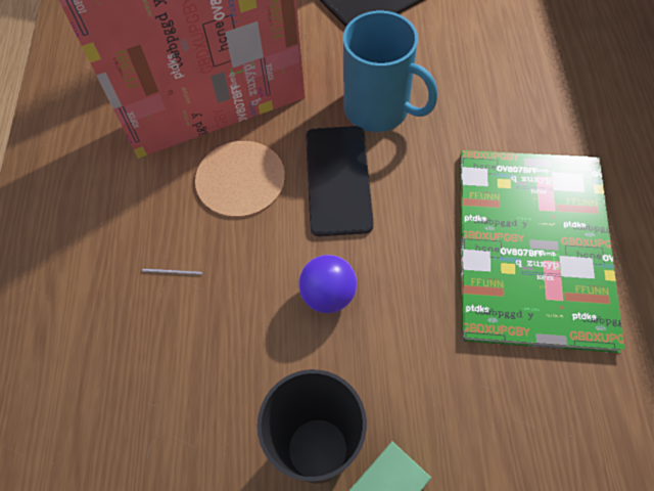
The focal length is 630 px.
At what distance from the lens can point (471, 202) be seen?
67.3cm

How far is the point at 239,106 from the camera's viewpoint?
0.725 m

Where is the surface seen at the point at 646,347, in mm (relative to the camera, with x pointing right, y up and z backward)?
(308, -98, -606)

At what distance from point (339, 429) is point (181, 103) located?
37.9cm

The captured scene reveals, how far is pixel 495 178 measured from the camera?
0.686m

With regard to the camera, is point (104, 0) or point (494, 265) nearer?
point (104, 0)

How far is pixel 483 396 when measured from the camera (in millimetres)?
588

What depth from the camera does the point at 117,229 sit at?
683 mm

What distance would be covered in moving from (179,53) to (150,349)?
0.965 ft

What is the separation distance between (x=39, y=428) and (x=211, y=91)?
380 mm

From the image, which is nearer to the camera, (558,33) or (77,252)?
(77,252)

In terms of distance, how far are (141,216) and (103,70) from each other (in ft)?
0.531

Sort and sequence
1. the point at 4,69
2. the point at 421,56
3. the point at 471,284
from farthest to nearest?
the point at 4,69, the point at 421,56, the point at 471,284

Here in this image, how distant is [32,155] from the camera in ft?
2.403

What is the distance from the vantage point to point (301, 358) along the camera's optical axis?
2.002ft

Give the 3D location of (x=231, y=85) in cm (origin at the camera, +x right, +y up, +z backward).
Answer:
(-10.5, 17.6, -69.1)

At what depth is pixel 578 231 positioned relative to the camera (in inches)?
25.69
